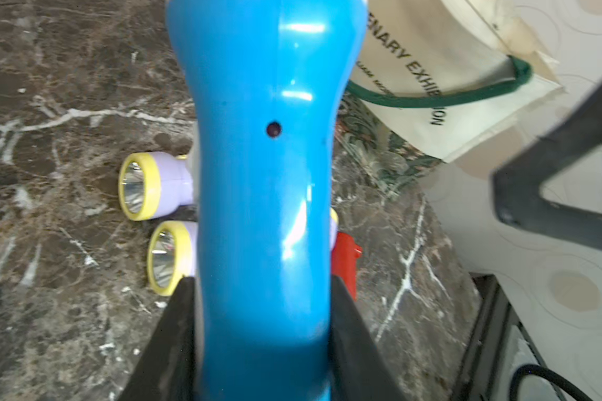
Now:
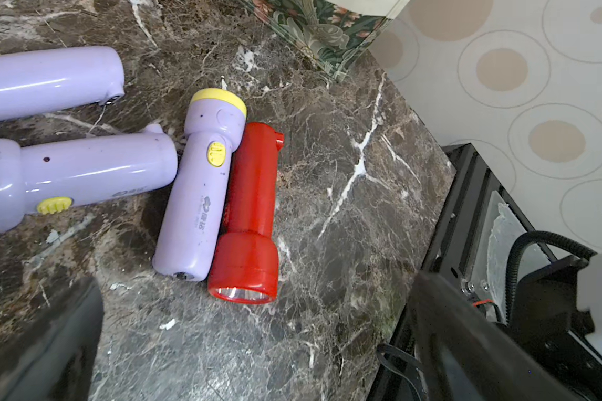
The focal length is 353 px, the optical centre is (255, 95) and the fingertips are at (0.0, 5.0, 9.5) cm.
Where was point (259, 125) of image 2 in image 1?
[343, 235]
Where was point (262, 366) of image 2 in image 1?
out of view
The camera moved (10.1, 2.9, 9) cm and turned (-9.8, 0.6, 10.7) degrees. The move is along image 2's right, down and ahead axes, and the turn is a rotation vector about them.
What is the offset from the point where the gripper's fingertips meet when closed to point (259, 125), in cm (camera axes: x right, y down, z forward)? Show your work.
In image 1: (343, 235)
Lens distortion: small
Without the rotation = (343, 235) rotated by (9.8, -0.6, -10.7) degrees = (353, 152)
Shift in x = 353 - 259 = 94 px
Pixels from centre = 353 - 255 = 98 px
Depth = (focal length · move right - pixels from centre · move ahead) / shift = (353 · 10.1 - 98 · 9) / 94 = (3565.3 - 882) / 94 = 2683.3 / 94 = 28.5 cm
Right of the camera ≈ 0.3 cm
Down from the camera ≈ 2.2 cm
Offset = (right, down, depth) - fingertips = (0.3, 2.2, 28.5) - (0.0, 5.0, 9.5) = (0.3, -2.8, 19.0) cm
Between the fingers? no
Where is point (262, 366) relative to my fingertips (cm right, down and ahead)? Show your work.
In image 1: out of view, so can't triangulate
Depth by eye ≈ 23.7 cm
Right of the camera ≈ 0.5 cm
Down from the camera ≈ 17.0 cm
Offset = (right, down, depth) - fingertips = (0.5, 17.0, 23.7) - (0.0, 5.0, 9.5) = (0.5, 12.0, 14.2) cm
Between the fingers? no
